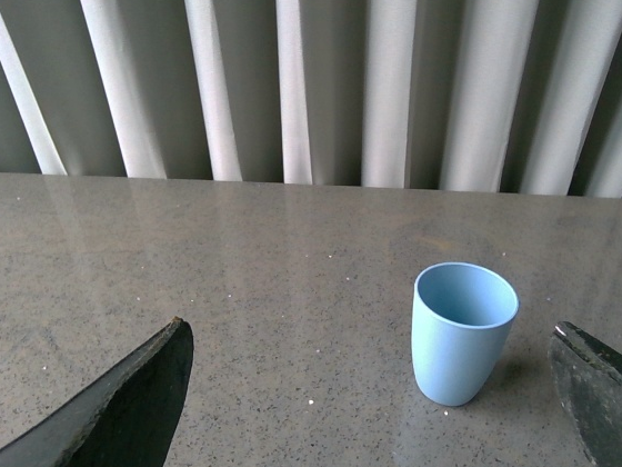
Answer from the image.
**Question:** Which is farther away in this picture, the spot at [338, 425] or the spot at [420, 190]?
a: the spot at [420, 190]
b: the spot at [338, 425]
**Answer:** a

**Question:** For this image, is the spot at [298, 100] less than 110 centimeters away from the camera?
a: Yes
b: No
**Answer:** a

**Question:** How far away does the spot at [22, 411] sit from the point where this was shot?
a: 84.4 centimeters
b: 56.0 centimeters
c: 37.1 centimeters
**Answer:** c

**Question:** Check whether the distance from the camera to the spot at [8, 182] is below 200 centimeters.
a: No
b: Yes
**Answer:** b

